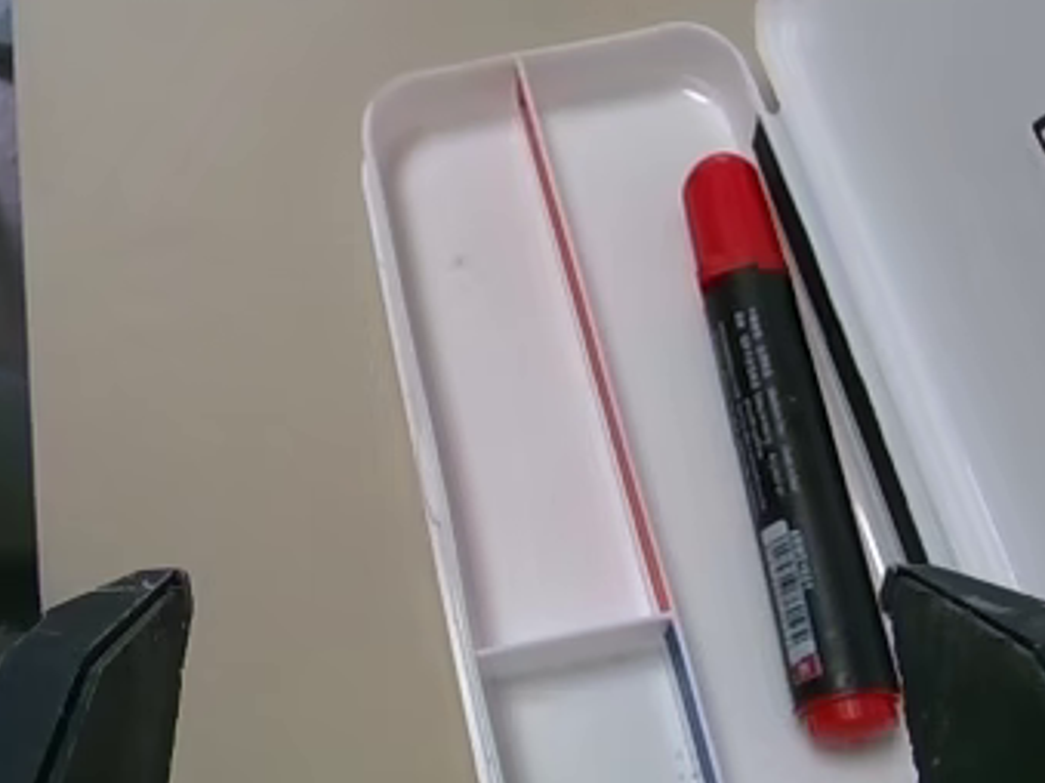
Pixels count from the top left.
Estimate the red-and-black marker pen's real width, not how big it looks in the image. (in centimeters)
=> Looks like 1.7 cm.
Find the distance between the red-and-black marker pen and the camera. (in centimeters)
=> Around 21.1 cm.
